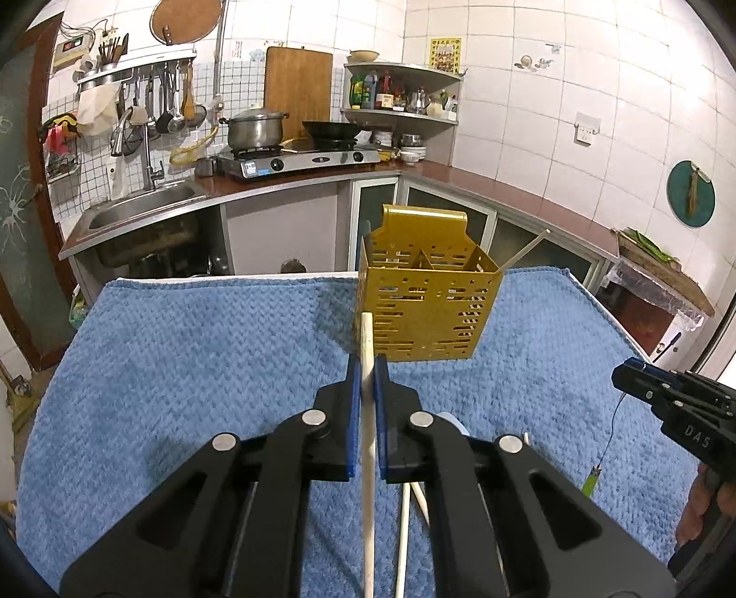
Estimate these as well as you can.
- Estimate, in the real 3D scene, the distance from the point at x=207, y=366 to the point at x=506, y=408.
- 0.357 metres.
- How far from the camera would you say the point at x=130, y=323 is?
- 0.325 metres.
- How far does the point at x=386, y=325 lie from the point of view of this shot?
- 0.308 metres.
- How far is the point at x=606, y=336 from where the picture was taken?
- 0.411 metres.
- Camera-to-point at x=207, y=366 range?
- 0.300 metres.
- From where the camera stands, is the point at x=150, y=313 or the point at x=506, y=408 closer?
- The point at x=506, y=408.
